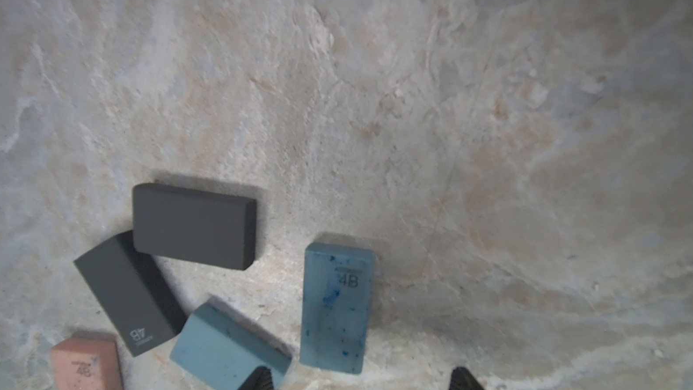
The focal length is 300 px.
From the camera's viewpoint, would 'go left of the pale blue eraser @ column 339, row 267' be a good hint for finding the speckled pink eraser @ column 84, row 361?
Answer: yes
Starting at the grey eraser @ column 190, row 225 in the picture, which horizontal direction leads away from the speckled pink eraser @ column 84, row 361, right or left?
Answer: right
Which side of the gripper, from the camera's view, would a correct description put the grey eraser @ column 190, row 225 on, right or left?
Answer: left
